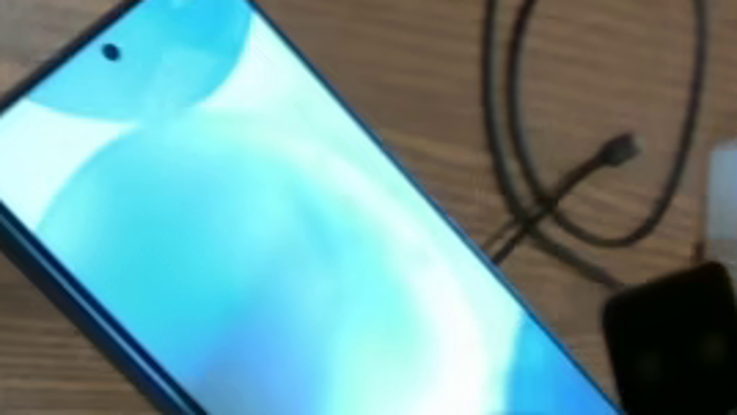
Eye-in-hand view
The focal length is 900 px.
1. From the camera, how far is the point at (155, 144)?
That's 146 mm.
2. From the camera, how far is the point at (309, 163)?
That's 168 mm.
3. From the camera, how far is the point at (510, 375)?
That's 183 mm.
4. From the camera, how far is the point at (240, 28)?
That's 169 mm.
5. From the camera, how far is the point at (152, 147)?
That's 145 mm.
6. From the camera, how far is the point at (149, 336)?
That's 133 mm.
